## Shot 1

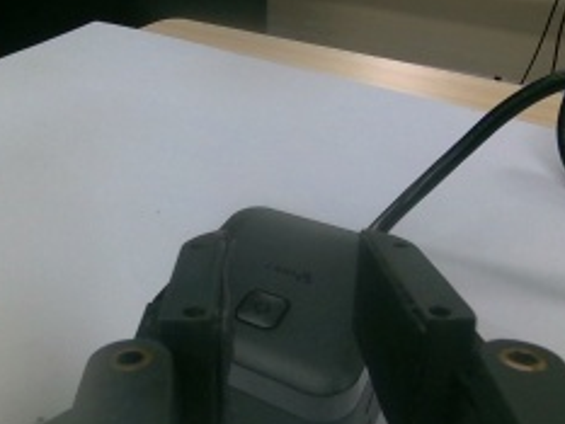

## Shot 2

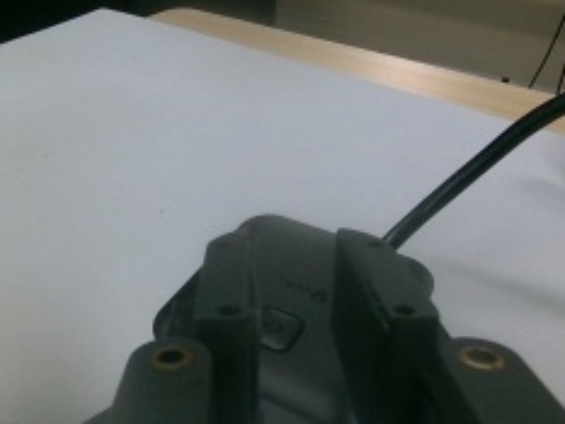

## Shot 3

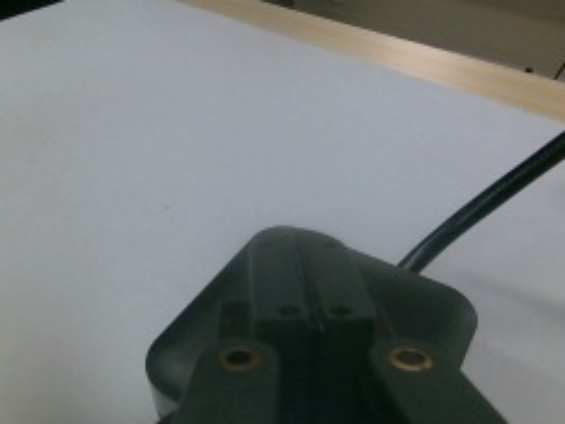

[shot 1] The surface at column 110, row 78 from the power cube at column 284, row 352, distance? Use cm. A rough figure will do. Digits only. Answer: 35
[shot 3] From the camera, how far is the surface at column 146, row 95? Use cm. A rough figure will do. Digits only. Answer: 33
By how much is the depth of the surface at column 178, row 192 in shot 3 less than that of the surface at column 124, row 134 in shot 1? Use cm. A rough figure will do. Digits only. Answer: 9
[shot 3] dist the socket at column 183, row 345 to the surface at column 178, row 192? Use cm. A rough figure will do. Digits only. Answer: 16
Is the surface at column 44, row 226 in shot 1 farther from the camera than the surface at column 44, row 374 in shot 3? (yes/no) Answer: yes
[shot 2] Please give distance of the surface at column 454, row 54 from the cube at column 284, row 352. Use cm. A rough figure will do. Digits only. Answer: 142
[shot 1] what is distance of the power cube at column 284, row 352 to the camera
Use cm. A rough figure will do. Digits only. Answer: 13
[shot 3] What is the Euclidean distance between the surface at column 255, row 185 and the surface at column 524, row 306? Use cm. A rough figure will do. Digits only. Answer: 13
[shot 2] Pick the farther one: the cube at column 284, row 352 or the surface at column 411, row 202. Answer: surface at column 411, row 202
